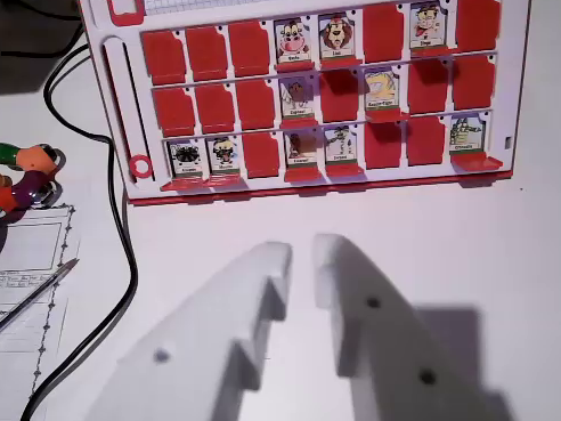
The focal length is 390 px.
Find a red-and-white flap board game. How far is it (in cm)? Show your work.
Pixel: (301, 72)
Edges: (97, 75), (521, 75)
Apparent size = 521 - 97 = 424 px
Physical size ≈ 30.7 cm
Distance = focal length * physical size / apparent size = 390 * 30.7 / 424 = 28.2 cm
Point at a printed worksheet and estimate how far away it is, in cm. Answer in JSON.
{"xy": [5, 289], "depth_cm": 32.2}
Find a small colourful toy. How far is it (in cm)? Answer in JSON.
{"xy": [30, 187], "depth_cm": 34.0}
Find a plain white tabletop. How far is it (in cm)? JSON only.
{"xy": [541, 289], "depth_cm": 27.3}
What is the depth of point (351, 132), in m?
0.302
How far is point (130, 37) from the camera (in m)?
0.286
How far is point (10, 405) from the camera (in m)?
0.284
